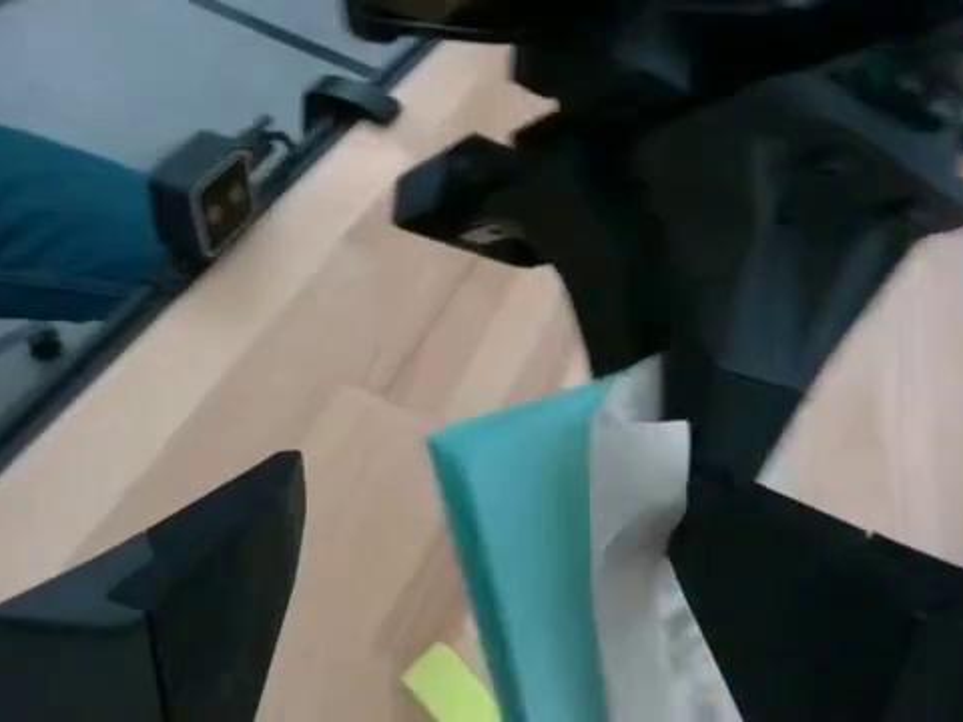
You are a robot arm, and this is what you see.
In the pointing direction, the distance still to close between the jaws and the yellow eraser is 3.2 inches.
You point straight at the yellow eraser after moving 0.0 inches to the left and 5.2 inches down.
